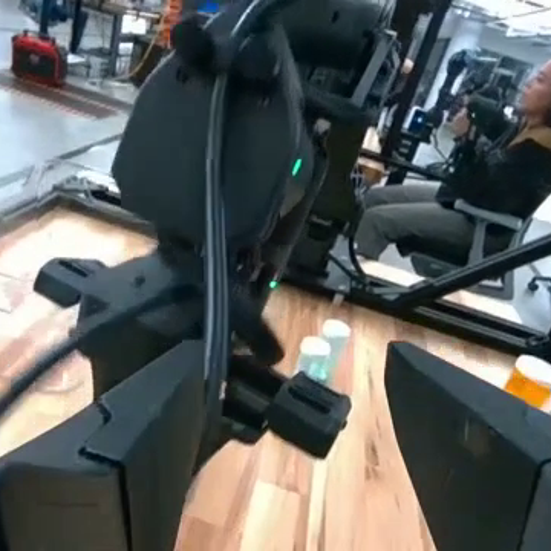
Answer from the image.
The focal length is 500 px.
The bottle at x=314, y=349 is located 356 millimeters from the end effector's fingertips.
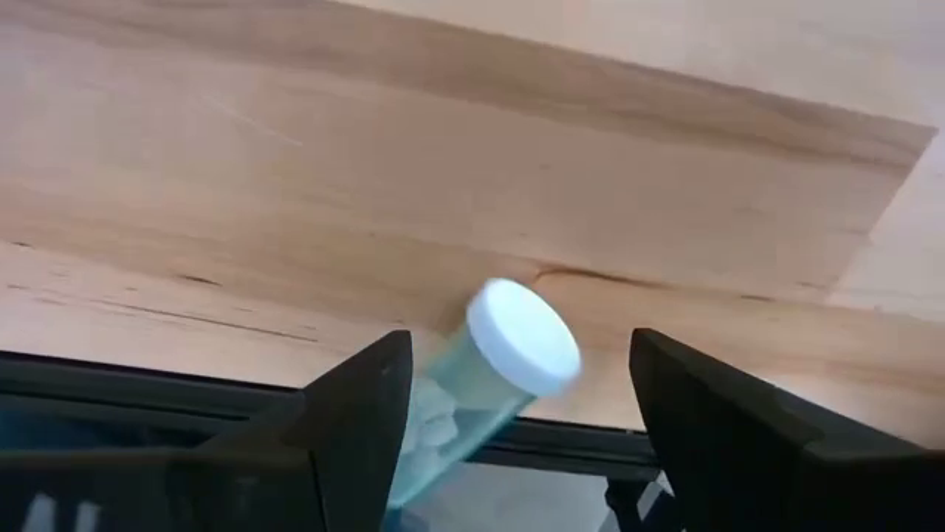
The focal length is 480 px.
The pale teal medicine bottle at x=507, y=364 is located 8 millimeters from the end effector's fingertips.
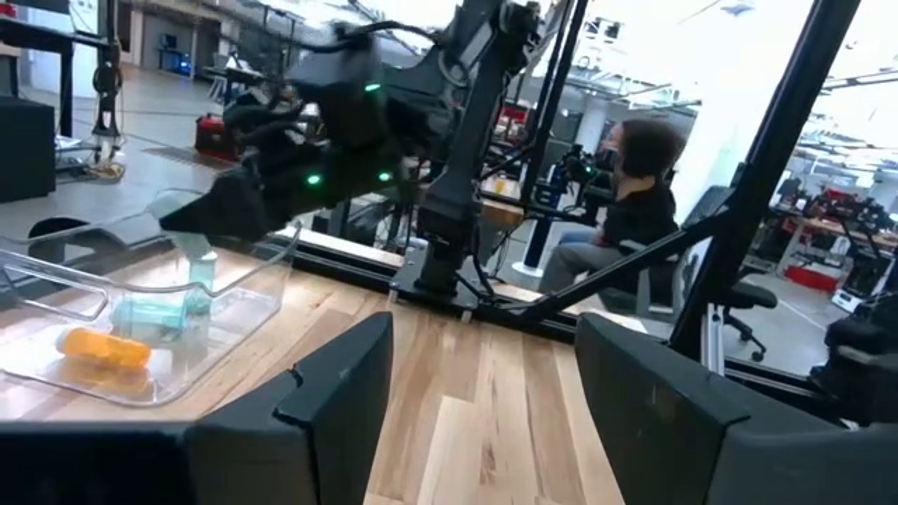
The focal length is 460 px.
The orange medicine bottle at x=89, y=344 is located 369 millimeters from the end effector's fingertips.
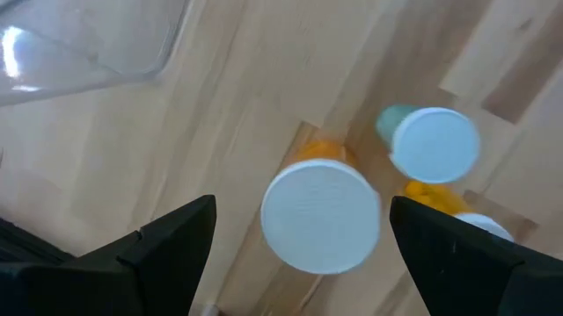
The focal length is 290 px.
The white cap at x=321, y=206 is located 30 millimeters from the end effector's fingertips.
